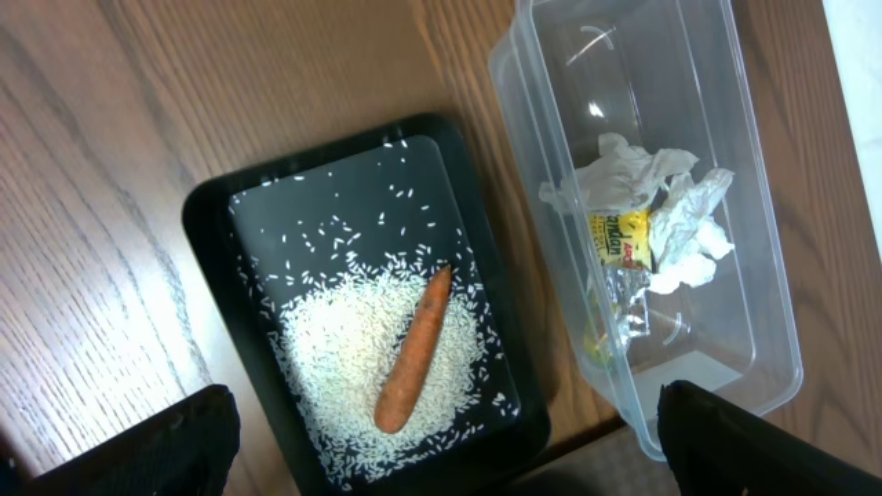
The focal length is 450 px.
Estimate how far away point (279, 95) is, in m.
0.312
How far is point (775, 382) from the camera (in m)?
0.319
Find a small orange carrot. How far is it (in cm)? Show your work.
Location: (403, 387)
Opposite edges: (384, 432), (451, 270)
Span in pixels = √((451 − 384)² + (432 − 270)²) = 175 px
Actual span ≈ 12.9 cm
Depth = focal length × actual span / span in pixels = 450 × 12.9 / 175 = 33.2 cm
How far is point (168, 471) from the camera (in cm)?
7.3
